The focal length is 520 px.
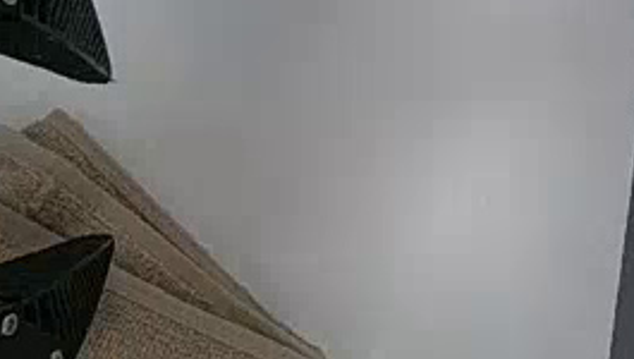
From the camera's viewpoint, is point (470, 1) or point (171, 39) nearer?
point (171, 39)

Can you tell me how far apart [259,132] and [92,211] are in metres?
0.111

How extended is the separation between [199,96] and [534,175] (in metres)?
0.251

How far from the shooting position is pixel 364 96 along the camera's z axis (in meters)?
0.334

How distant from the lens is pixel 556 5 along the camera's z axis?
17.76 inches

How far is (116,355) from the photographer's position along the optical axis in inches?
8.09

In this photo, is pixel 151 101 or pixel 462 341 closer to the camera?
pixel 151 101

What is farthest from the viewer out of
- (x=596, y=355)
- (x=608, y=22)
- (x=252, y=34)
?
(x=608, y=22)

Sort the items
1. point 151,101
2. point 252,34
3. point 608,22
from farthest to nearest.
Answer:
point 608,22 → point 252,34 → point 151,101

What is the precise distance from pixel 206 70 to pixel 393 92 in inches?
4.99

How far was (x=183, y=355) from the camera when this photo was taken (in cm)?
21.5

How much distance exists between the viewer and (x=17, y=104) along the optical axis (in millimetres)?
239

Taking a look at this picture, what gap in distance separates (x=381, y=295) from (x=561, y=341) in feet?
0.469

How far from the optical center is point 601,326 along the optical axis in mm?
379

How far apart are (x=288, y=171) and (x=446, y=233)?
4.46 inches

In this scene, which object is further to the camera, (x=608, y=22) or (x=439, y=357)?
(x=608, y=22)

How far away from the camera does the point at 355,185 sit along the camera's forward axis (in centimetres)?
31.5

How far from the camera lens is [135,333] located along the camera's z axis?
0.685 feet

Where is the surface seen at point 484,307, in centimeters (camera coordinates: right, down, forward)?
(10.5, 8.1, 33.6)

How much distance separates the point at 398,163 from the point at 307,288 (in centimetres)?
10.1

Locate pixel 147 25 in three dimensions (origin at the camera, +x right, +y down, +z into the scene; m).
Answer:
(-0.094, -0.085, 0.278)

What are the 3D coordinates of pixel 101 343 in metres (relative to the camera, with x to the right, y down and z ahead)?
(-0.085, 0.064, 0.203)

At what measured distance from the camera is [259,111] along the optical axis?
0.297 m
